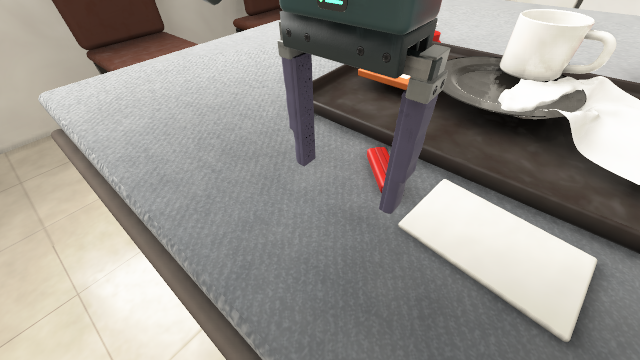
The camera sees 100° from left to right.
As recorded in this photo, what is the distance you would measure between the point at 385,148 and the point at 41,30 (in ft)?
7.04

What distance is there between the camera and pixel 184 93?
1.548 ft

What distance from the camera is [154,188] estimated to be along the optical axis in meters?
0.30

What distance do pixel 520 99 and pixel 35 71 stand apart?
2294 millimetres

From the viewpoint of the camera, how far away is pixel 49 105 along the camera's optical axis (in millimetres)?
455

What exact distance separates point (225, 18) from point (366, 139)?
95.26 inches

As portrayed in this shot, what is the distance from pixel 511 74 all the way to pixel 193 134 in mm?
477

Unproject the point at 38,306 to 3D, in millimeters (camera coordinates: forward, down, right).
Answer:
(943, 444, -989)

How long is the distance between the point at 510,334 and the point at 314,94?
15.36 inches

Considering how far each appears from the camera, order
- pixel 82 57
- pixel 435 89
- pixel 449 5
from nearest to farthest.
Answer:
pixel 435 89, pixel 449 5, pixel 82 57

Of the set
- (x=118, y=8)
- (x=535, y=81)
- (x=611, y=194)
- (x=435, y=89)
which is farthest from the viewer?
(x=118, y=8)

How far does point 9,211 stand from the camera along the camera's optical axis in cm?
126.1

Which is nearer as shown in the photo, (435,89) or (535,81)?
(435,89)

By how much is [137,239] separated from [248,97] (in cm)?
26.9

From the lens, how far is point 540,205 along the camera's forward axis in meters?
0.26

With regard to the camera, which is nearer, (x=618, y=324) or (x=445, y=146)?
(x=618, y=324)

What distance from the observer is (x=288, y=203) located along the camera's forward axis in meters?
0.28

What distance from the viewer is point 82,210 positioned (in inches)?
49.43

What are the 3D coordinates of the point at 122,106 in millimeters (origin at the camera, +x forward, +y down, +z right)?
(443, -121, -326)

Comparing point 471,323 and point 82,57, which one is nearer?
point 471,323

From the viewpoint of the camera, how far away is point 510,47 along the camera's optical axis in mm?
397

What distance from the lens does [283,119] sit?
404 millimetres

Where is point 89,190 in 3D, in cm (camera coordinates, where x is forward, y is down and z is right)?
(134.9, 5.3, -115.8)
